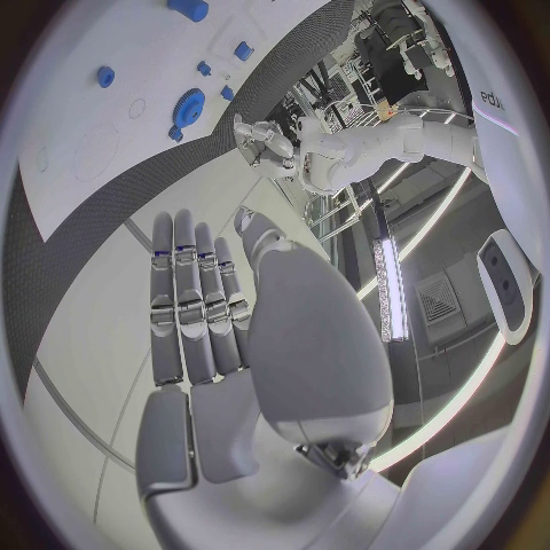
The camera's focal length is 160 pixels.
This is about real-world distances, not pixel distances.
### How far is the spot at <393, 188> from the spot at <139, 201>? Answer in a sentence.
Measured in 3D, the distance from the spot at <393, 188> to the spot at <139, 201> is 4.74 meters.

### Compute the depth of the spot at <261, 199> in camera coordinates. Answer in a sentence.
The estimated depth of the spot at <261, 199> from the camera is 1.38 meters.

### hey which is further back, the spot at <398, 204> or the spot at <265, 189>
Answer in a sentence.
For the spot at <398, 204> versus the spot at <265, 189>, the deeper object is the spot at <398, 204>.

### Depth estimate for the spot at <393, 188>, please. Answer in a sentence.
The z-distance from the camera to the spot at <393, 188> is 3.02 meters.

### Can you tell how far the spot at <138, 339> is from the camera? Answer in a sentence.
The spot at <138, 339> lies at roughly 0.87 meters from the camera.

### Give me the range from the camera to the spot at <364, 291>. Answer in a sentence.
From where the picture was taken, the spot at <364, 291> is about 1.62 meters away.

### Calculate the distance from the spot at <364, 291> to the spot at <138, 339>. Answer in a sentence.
The spot at <364, 291> and the spot at <138, 339> sit about 2.23 meters from each other.

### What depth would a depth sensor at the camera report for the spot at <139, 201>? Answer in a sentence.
In this image, the depth of the spot at <139, 201> is roughly 0.26 meters.

